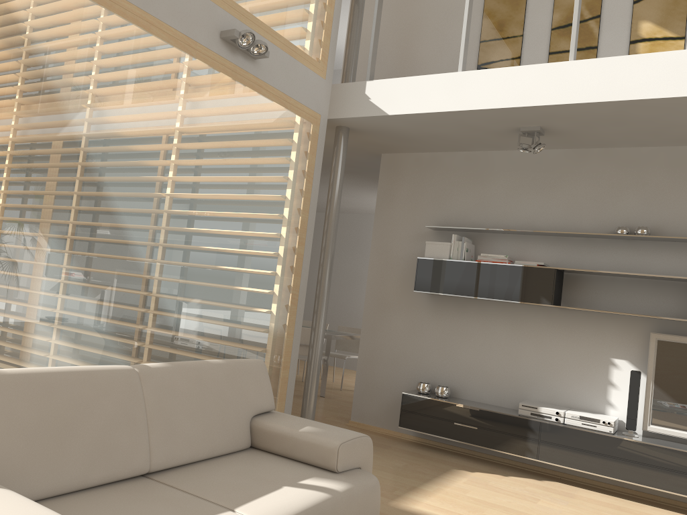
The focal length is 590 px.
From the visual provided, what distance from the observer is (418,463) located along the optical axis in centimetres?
470

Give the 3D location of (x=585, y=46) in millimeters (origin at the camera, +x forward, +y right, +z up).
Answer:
(5064, 2059, 1796)

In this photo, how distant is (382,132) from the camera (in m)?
5.21

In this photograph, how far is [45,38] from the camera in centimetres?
288

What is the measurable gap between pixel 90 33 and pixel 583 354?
4151mm

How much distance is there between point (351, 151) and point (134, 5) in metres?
3.01

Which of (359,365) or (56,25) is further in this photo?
(359,365)

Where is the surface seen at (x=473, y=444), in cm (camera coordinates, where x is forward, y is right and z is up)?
(486, 106, -153)

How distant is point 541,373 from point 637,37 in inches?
113

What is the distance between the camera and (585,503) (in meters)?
4.15

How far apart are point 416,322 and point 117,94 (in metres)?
3.37

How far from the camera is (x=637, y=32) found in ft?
16.0

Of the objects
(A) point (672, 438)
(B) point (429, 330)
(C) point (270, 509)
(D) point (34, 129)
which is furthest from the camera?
(B) point (429, 330)

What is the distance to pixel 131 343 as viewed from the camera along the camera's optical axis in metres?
3.44

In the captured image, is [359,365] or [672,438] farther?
[359,365]

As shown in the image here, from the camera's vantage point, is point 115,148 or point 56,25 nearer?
point 56,25

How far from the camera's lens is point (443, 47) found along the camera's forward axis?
18.9ft

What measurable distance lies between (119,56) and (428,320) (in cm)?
346

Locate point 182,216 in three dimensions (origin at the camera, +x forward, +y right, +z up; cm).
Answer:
(371, -100, 26)

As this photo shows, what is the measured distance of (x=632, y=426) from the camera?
4.44 m

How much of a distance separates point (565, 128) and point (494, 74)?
725mm

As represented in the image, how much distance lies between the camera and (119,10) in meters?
3.22

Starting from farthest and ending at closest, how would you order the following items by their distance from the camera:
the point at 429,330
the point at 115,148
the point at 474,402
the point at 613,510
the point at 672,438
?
the point at 429,330 > the point at 474,402 > the point at 672,438 > the point at 613,510 > the point at 115,148
